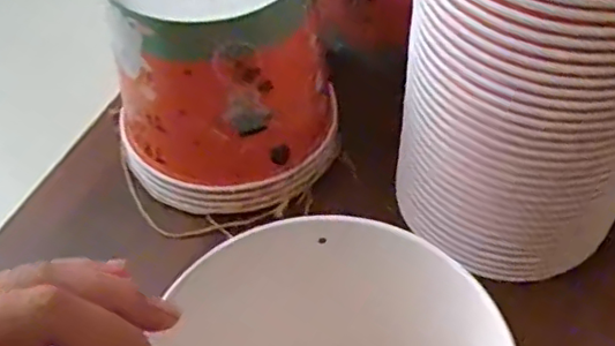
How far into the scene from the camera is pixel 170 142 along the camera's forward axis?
1.577ft

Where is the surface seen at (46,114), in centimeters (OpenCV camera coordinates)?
(-28.0, -6.3, 77.8)

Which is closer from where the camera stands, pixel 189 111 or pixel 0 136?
pixel 189 111

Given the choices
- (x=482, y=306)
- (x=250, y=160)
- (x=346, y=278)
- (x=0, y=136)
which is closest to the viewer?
(x=482, y=306)

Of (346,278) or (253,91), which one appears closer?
(346,278)

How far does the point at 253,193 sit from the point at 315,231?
6.36 inches

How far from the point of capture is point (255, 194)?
497 millimetres

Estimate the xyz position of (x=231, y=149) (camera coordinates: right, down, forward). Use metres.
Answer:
(-0.050, -0.016, 0.470)

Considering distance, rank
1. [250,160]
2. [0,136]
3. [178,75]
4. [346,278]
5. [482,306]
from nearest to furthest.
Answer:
1. [482,306]
2. [346,278]
3. [178,75]
4. [250,160]
5. [0,136]

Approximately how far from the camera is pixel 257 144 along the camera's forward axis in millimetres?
476

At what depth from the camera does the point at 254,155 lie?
1.570ft

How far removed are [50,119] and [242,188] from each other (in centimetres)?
38.3

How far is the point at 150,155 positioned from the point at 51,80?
271 mm

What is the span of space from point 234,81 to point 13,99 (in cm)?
37.6

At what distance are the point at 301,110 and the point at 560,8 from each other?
207mm

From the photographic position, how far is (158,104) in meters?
0.461

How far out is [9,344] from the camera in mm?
211

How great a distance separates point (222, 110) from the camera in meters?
0.452

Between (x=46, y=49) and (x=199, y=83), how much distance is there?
1.079ft

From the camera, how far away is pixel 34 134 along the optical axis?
0.799 meters

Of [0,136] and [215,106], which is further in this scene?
[0,136]

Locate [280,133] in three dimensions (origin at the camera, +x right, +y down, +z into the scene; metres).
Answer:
(-0.018, -0.027, 0.481)

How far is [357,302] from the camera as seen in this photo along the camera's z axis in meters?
0.366
